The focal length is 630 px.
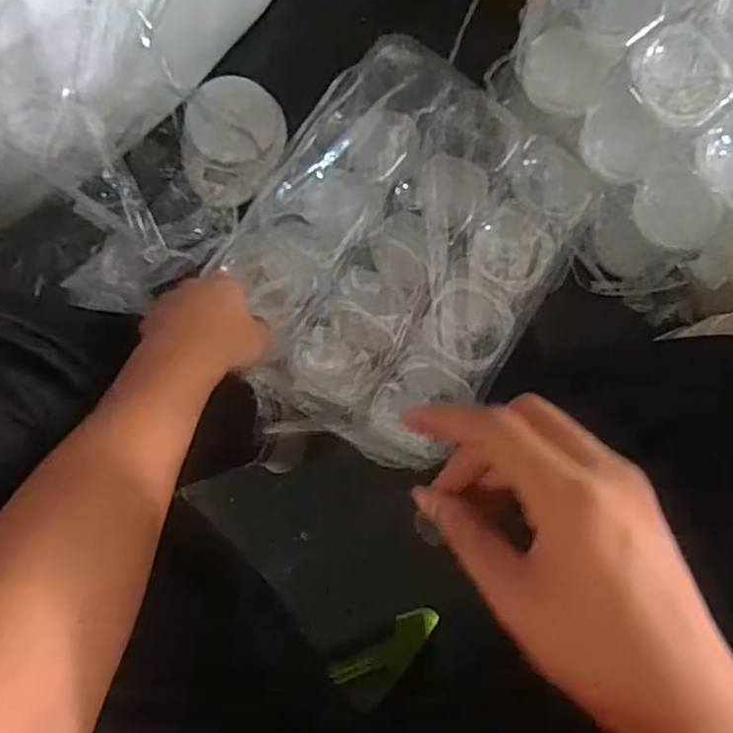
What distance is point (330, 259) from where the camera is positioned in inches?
24.86

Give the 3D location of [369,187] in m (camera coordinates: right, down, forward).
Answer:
(0.008, -0.181, 0.661)

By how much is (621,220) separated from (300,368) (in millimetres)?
440

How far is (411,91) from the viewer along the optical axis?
2.270ft

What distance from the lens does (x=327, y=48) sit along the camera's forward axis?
0.921m

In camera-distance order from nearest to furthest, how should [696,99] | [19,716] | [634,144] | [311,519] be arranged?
[19,716] → [696,99] → [634,144] → [311,519]

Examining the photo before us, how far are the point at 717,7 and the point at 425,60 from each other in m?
0.294

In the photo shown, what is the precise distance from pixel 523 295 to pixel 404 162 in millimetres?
186

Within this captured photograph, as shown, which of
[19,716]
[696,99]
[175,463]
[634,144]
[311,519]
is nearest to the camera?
[19,716]

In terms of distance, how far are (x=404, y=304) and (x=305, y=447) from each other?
9.45 inches

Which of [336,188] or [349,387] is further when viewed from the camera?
[336,188]

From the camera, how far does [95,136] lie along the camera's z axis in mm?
509

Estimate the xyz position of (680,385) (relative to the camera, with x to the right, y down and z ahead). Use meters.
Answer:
(0.229, 0.015, 0.440)

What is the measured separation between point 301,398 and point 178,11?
0.410m

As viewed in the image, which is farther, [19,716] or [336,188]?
[336,188]

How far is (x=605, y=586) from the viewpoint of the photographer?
21.4 centimetres

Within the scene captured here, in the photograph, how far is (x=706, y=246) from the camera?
0.629 metres

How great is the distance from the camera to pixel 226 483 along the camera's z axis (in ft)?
2.538

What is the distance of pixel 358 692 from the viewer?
16.01 inches

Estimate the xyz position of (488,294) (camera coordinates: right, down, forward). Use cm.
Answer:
(12.9, -7.1, 64.2)

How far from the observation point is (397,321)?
0.614m

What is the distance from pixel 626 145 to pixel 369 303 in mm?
314

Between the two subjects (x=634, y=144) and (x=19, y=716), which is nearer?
(x=19, y=716)
